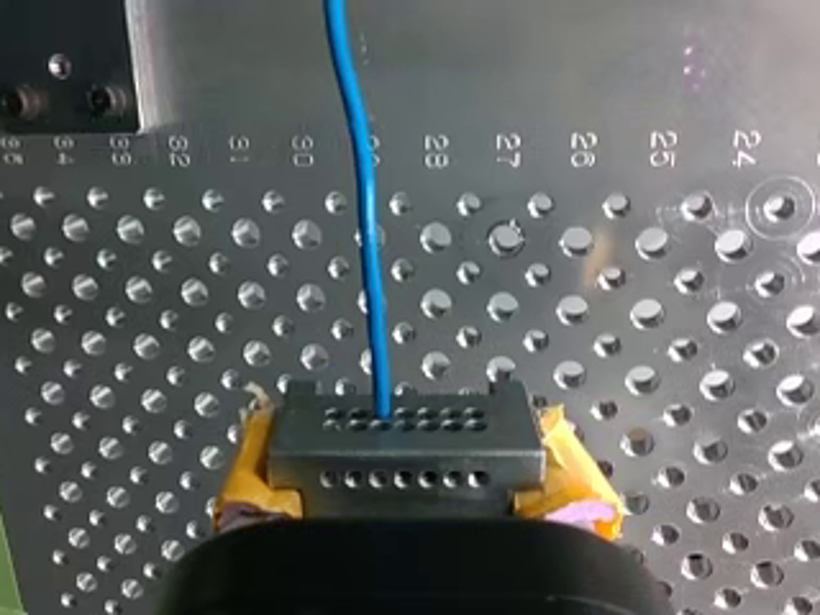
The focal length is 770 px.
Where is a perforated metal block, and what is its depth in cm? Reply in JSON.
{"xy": [436, 462], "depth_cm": 11.1}
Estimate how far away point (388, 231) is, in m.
0.228
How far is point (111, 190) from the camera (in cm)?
24.6
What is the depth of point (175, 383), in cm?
26.4
